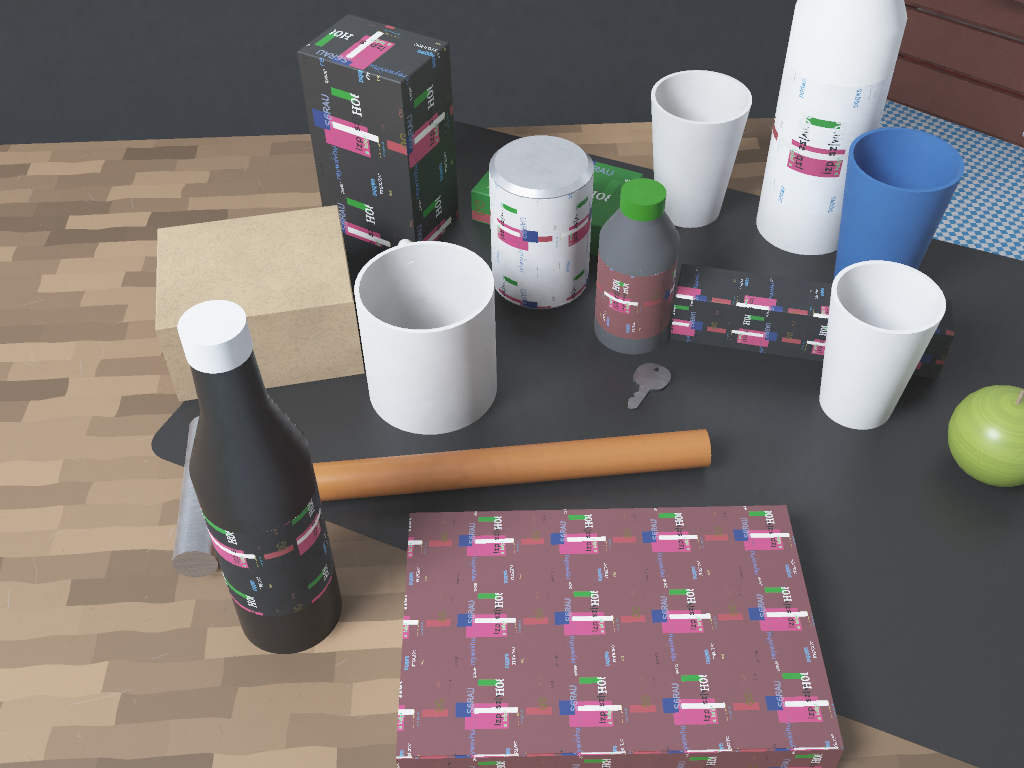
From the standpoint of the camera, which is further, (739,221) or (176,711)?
(739,221)

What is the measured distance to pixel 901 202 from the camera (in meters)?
0.758

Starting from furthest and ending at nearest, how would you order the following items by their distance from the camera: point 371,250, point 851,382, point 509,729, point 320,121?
point 371,250, point 320,121, point 851,382, point 509,729

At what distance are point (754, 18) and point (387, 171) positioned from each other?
0.501m

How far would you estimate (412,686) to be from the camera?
0.598 meters

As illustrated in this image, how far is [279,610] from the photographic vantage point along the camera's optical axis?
0.609 m

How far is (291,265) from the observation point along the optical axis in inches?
30.41

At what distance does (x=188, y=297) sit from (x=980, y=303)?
22.73 inches

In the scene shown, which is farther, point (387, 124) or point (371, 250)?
point (371, 250)

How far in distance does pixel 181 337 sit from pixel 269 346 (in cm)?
27.1

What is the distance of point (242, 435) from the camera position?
52.6cm

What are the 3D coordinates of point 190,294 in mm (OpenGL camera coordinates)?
(-216, 60, -753)

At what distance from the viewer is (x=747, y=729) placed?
57.8 cm

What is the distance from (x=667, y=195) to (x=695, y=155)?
0.051 meters

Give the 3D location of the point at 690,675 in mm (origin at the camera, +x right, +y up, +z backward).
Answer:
(96, -157, -600)

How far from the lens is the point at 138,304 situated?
85.2 cm

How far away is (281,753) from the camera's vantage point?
59.9cm
